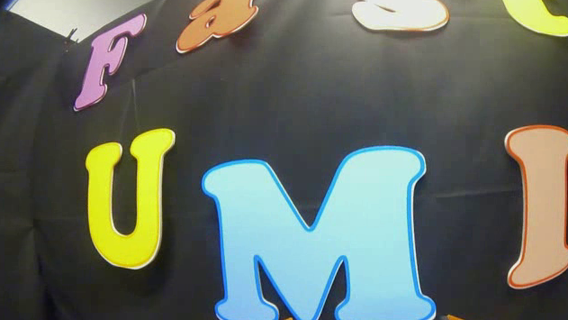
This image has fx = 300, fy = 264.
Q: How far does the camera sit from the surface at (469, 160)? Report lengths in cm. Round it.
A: about 35 cm
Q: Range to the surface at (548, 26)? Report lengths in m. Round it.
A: about 0.34 m
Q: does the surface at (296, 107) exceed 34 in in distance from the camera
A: no
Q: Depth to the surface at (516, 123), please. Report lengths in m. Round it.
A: about 0.33 m
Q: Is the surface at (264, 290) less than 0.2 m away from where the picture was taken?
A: no
